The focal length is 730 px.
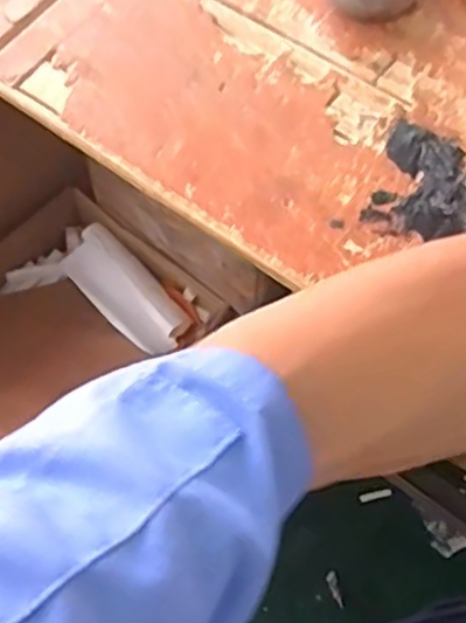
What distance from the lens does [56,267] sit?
3.393 feet

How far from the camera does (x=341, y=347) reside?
244 millimetres

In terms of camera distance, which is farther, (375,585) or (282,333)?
(375,585)

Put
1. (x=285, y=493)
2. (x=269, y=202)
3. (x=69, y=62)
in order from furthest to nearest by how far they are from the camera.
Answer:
(x=69, y=62)
(x=269, y=202)
(x=285, y=493)

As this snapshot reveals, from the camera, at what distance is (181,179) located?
52.9 cm

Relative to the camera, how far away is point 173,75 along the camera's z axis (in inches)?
22.38

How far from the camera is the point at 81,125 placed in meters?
0.551

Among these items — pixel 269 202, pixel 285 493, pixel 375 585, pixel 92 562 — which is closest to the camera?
pixel 92 562

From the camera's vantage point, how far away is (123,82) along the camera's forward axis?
56.7 centimetres

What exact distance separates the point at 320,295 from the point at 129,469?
0.321 ft

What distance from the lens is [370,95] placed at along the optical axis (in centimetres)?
56.3

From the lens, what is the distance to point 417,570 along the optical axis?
1127mm

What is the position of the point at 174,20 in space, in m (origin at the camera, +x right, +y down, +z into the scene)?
(-0.046, -0.221, 0.593)

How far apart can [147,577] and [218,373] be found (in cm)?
7.7

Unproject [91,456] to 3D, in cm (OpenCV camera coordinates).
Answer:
(-3.9, 4.0, 19.9)

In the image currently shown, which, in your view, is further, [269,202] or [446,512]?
[446,512]

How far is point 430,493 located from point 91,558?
1.092 m

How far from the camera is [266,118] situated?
552mm

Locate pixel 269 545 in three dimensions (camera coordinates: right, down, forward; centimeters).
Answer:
(1.1, 7.0, 21.3)

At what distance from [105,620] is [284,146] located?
425 millimetres

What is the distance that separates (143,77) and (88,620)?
47.5 cm

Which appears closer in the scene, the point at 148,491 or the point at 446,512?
the point at 148,491

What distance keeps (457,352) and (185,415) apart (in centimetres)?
9.5
